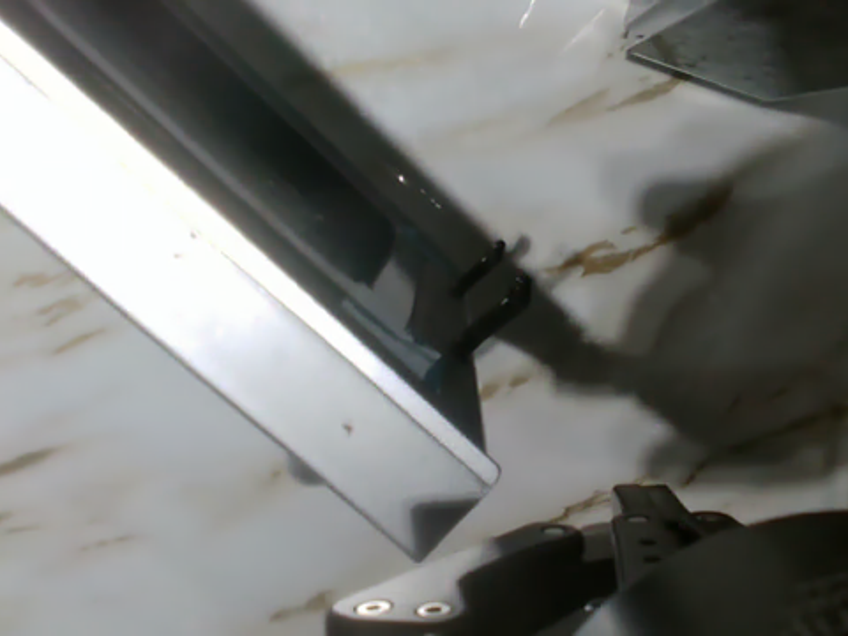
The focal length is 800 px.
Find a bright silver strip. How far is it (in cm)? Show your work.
Pixel: (22, 131)
Edge pixels: (141, 323), (228, 223)
Apparent size = √((228 − 141)² + (323 − 223)²) = 133 px
Actual size ≈ 2.8 cm
Depth = focal length × actual size ÷ apparent size = 800 × 2.8 ÷ 133 = 16.8 cm
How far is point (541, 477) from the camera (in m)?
0.462
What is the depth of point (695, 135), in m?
0.429
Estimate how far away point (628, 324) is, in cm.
44.8
